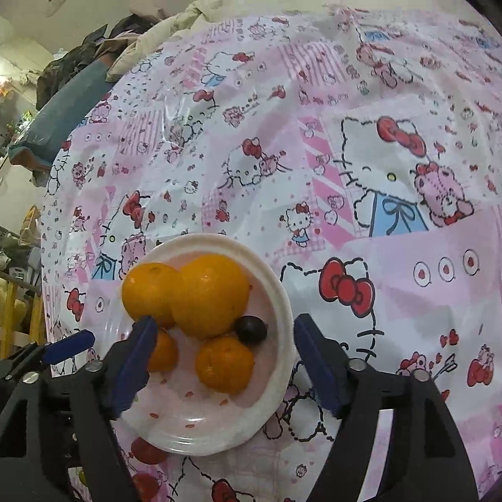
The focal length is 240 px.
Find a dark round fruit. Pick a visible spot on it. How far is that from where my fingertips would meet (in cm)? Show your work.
Where the fingertips would meet: at (227, 323), depth: about 12.9 cm
Dark round fruit: at (250, 330), depth: about 16.6 cm
Forward = object depth - fingertip depth = 16.6 - 12.9 = 3.7 cm
Right of the fingertips: about 1.7 cm
Down from the fingertips: about 1.6 cm
Total distance = sqrt(forward^2 + right^2 + down^2) = sqrt(3.7^2 + 1.7^2 + 1.6^2) = 4.4 cm
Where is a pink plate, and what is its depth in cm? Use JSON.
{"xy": [175, 414], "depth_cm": 17.8}
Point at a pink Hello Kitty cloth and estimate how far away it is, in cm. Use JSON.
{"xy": [375, 148], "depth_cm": 17.0}
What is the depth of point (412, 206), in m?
0.139
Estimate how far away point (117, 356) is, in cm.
8.2
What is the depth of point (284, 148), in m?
0.224
